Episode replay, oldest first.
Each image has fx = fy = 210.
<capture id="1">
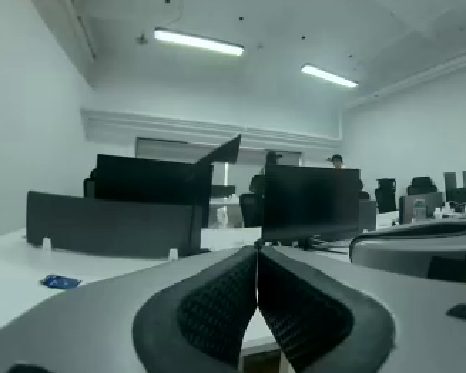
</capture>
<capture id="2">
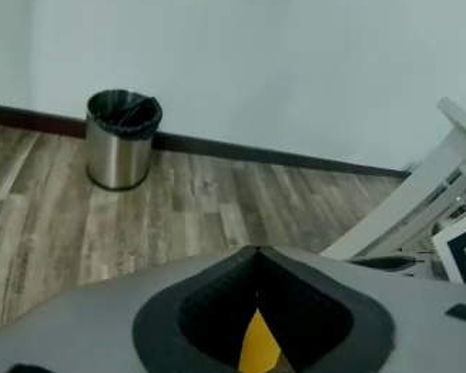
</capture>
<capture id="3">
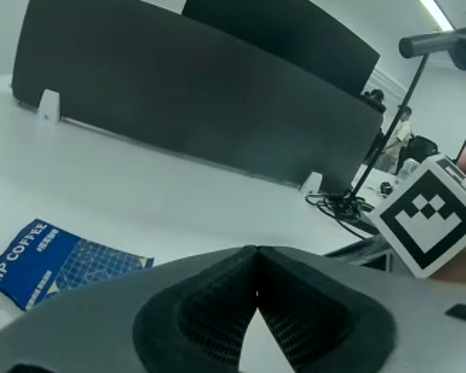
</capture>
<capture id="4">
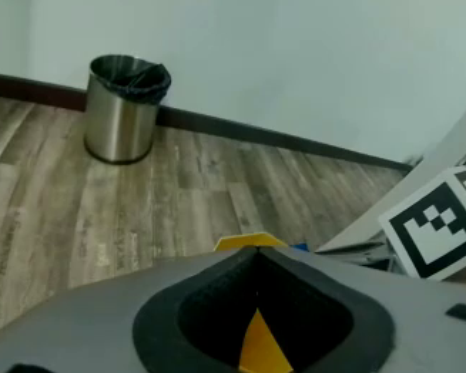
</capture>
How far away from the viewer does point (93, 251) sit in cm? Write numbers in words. Fifty-one centimetres.
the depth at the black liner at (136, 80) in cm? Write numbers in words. Sixty-four centimetres.
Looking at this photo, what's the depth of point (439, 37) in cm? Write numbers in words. Eighty centimetres.
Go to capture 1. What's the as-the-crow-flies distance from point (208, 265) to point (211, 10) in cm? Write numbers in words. Three hundred forty-one centimetres.
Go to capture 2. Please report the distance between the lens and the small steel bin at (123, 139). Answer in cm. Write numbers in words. Sixty-two centimetres.
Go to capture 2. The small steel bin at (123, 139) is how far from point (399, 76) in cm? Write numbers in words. One hundred fifty centimetres.
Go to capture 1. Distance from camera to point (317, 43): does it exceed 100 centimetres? Yes.
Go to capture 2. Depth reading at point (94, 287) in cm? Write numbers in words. Seven centimetres.
